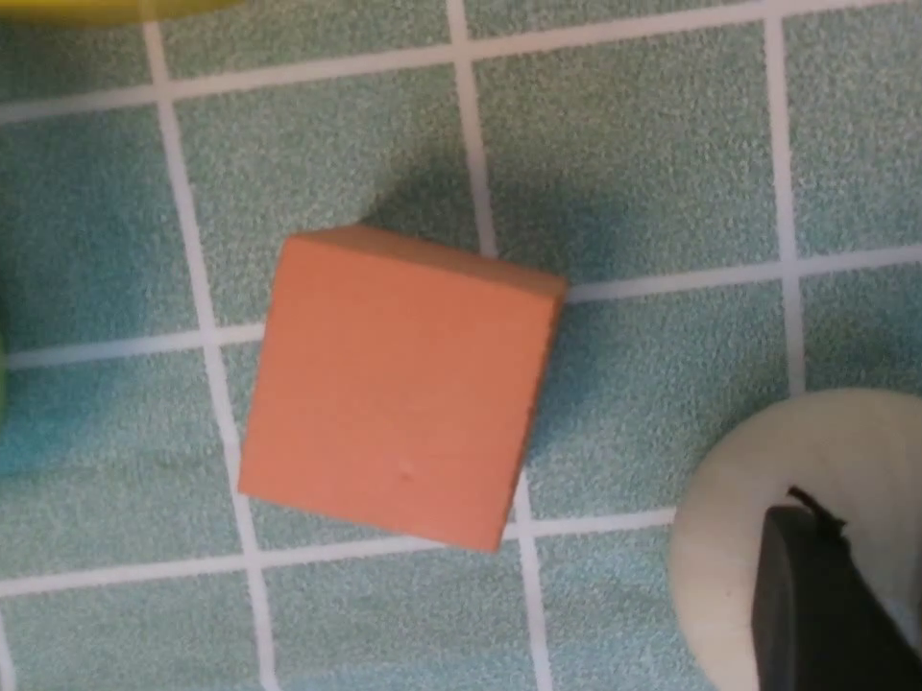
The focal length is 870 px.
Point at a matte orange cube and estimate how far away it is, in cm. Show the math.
Pixel: (410, 322)
Endpoints: (262, 349), (532, 418)
Size in the image = √((532 - 262)² + (418 - 349)²) = 279 px
True size ≈ 3.5 cm
Depth = focal length · true size / size in the image = 870 · 3.5 / 279 = 10.9 cm
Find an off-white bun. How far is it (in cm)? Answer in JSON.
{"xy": [876, 449], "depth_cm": 12.0}
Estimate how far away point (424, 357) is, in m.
0.109
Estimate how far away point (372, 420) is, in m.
0.111
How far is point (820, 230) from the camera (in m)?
0.140
